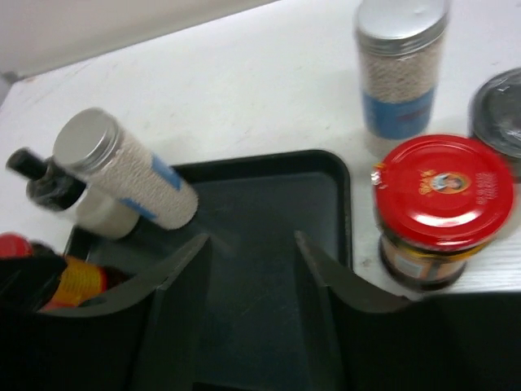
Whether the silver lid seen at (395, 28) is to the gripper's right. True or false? true
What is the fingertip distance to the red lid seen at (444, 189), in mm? 103
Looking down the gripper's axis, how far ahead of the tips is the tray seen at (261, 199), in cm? 14.7
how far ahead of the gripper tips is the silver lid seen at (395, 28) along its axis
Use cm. 13.0
